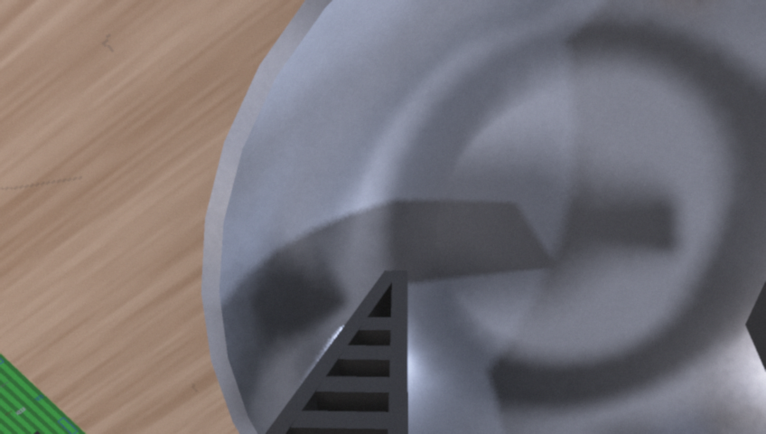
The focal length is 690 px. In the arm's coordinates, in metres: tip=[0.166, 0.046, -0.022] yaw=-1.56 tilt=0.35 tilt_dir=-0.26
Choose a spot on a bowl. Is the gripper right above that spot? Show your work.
Bowl: at (503, 212)
Spot straight below the gripper: (554, 263)
Gap right in the picture ≈ -0.013 m
Gap up in the picture ≈ 0.013 m
Picture right, in the arm's axes = (cos(yaw), sin(yaw)) = (cos(-1.56), sin(-1.56)) = (0.011, -1.000)
Picture up, in the arm's axes = (-sin(yaw), cos(yaw)) = (1.000, 0.011)
Move = gap right × picture right + gap up × picture up = -0.013 × (0.011, -1.000) + 0.013 × (1.000, 0.011) = (0.013, 0.013) m
Goal = tip + move = (0.166, 0.046) + (0.013, 0.013) = (0.179, 0.059) m
Distance to move = √(0.013² + 0.013²) = 0.018 m
Lined up (within 0.02 m)? 0.018 < 0.02, so yes
